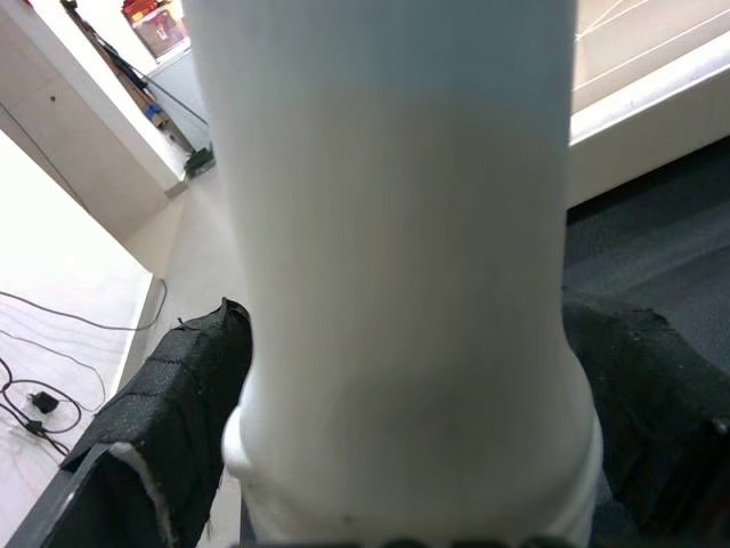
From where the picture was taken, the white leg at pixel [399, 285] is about 0.055 m away.
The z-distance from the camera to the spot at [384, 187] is 0.053 m.
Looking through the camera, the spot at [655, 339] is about 0.071 m away.
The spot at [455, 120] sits 0.052 m from the camera.
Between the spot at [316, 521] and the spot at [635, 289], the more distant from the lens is the spot at [635, 289].
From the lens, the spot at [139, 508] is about 0.062 m away.
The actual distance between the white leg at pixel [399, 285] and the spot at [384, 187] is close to 0.012 m.
